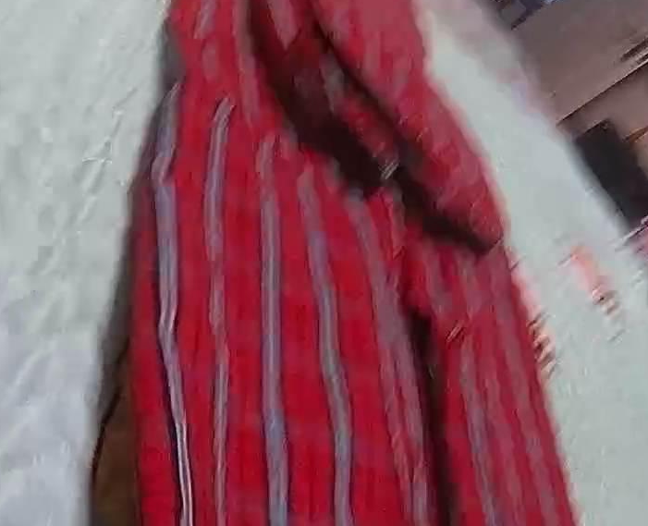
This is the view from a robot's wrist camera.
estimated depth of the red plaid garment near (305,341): 250 mm
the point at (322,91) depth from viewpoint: 369 mm
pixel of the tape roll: not visible
